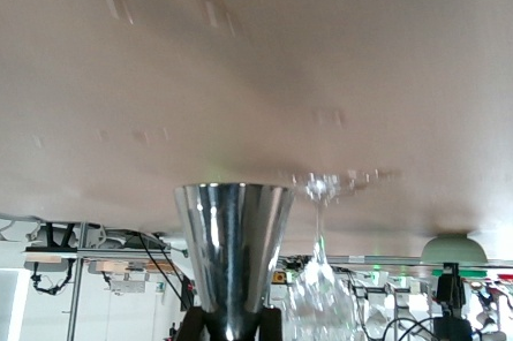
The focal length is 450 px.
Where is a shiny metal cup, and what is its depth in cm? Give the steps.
Position in the image: (232, 221)
Opposite edges: (234, 183), (234, 340)
Size in pixels = 340 - 183 = 157 px
True size ≈ 4.9 cm
Distance from the camera = focal length × true size / size in pixels = 450 × 4.9 / 157 = 14.0 cm
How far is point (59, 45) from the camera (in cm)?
21.2
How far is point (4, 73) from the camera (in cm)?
24.5
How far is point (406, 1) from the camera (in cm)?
16.9
